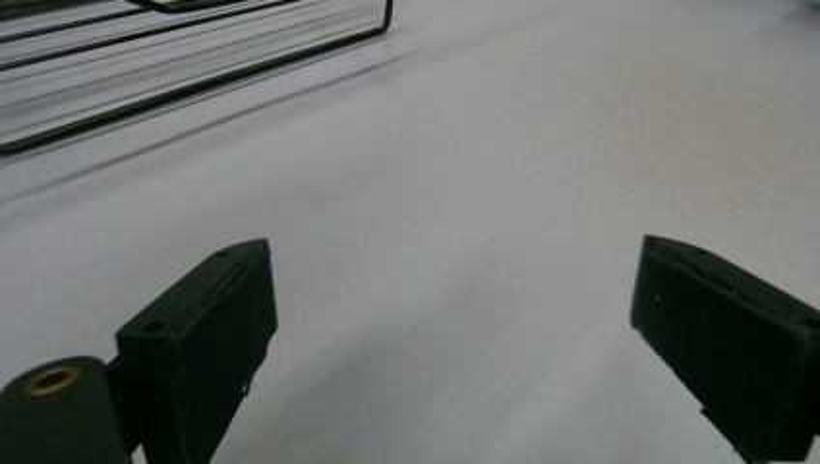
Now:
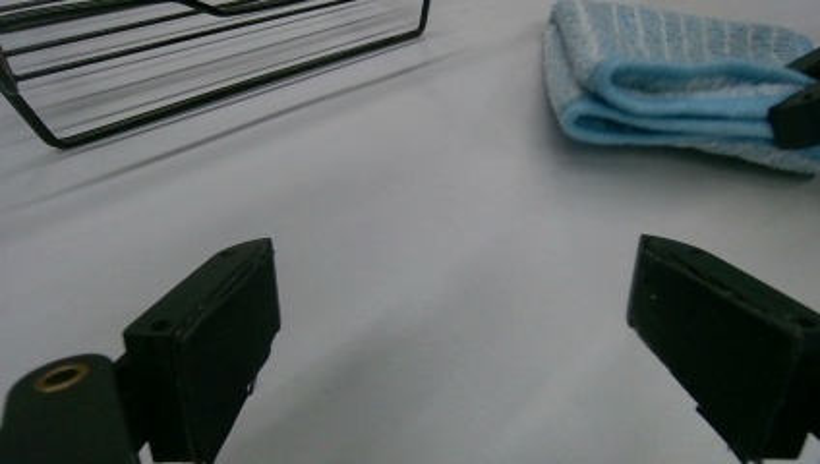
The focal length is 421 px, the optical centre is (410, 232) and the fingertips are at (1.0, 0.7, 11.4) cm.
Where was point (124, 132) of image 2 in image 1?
[69, 137]
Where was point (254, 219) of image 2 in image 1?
[233, 219]
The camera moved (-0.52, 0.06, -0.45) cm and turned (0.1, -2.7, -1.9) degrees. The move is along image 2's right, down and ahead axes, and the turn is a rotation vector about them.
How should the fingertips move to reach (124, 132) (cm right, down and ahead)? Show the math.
Match in image 1: (69, 137)
Lens distortion: small
With the camera's turn undone = (69, 137) rotated by (-0.1, 2.7, 1.9) degrees = (104, 131)
Disparity in x = 104 - 124 = -20 px
Pixels from centre = 104 - 410 = -306 px
Depth = (focal length · move right - pixels from centre · move ahead) / disparity = (421 · (-0.52) - (-306) · (-0.45)) / (-20) = (-218.92 - 137.7) / (-20) = -356.62 / (-20) = 17.8 cm
Right of the camera = (x - centre x) · depth / focal length = (124 - 410) · 17.8 / 421 = -12.1 cm
Down from the camera = (y - centre y) · depth / focal length = (132 - 232) · 17.8 / 421 = -4.2 cm
Offset = (right, down, depth) - fingertips = (-12.1, -4.2, 17.8) - (1.0, 0.7, 11.4) = (-13.1, -4.9, 6.4) cm
If I closed now, would that point be between the fingertips? no
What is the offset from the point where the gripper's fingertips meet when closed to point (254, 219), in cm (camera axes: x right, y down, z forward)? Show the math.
Match in image 1: (233, 219)
Lens distortion: small
With the camera's turn undone = (233, 219) rotated by (-0.1, 2.7, 1.9) degrees = (256, 215)
Disparity in y = 215 - 219 = -4 px, too small to triangulate
Estimated depth ≈ 16.5 cm
Right of the camera = (x - centre x) · depth / focal length = (254 - 410) · 16.5 / 421 = -6.1 cm
Down from the camera = (y - centre y) · depth / focal length = (219 - 232) · 16.5 / 421 = -0.5 cm
Offset = (right, down, depth) - fingertips = (-6.1, -0.5, 16.5) - (1.0, 0.7, 11.4) = (-7.1, -1.2, 5.1) cm
If I closed now, would that point be between the fingertips? no
